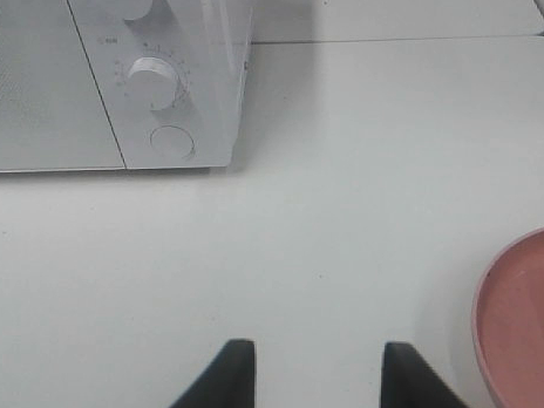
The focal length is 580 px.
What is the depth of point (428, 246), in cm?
42.5
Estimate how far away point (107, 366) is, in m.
0.362
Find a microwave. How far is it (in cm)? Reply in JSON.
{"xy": [82, 69], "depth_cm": 40.2}
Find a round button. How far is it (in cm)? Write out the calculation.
Location: (171, 142)
Endpoints: (150, 142), (192, 142)
Size in pixels = 192 - 150 = 42 px
Real size ≈ 3.1 cm
Distance = focal length × real size / size in pixels = 580 × 3.1 / 42 = 42.8 cm
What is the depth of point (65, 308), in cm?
39.3
